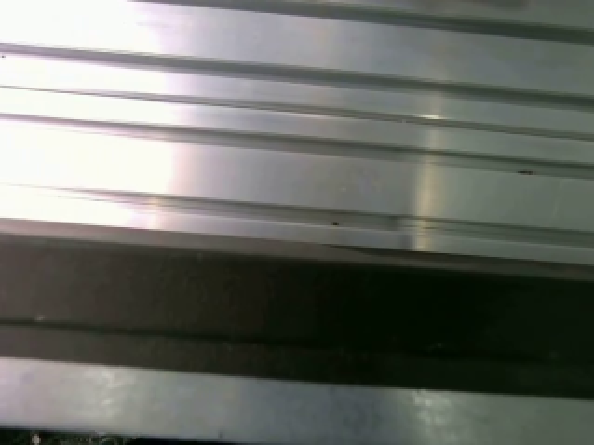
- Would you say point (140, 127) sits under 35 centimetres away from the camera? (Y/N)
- Y
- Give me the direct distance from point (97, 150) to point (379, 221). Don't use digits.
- seventeen centimetres
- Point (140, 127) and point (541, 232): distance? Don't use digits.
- twenty-four centimetres
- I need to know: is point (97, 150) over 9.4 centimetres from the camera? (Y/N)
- Y
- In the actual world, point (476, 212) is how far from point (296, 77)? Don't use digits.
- thirteen centimetres
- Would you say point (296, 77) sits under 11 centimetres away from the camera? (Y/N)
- N
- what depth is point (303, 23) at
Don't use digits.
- twenty-one centimetres
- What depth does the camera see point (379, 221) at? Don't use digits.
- twenty-two centimetres
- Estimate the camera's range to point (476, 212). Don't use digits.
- twenty-one centimetres
